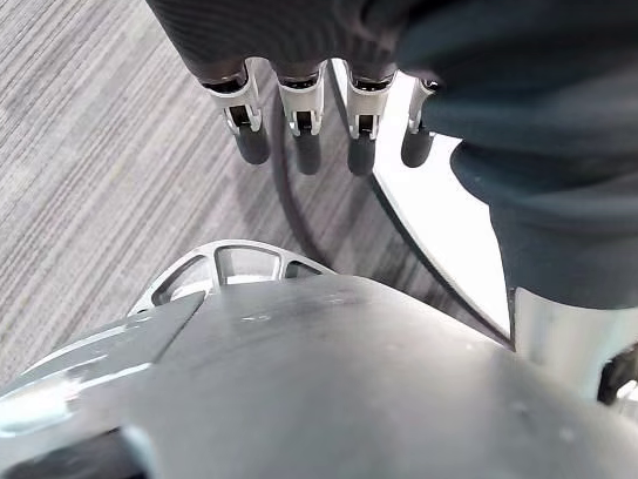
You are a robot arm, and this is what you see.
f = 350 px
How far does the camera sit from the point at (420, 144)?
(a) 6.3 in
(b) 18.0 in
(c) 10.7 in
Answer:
(a) 6.3 in
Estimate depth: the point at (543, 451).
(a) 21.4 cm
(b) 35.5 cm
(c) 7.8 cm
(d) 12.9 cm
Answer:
(c) 7.8 cm
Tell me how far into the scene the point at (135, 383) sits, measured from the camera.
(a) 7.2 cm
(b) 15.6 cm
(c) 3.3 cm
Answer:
(b) 15.6 cm
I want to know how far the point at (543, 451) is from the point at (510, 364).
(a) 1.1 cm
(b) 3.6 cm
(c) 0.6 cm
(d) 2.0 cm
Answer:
(b) 3.6 cm
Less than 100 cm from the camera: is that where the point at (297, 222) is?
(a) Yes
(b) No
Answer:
(a) Yes
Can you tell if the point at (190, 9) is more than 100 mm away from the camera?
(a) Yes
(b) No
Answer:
(b) No
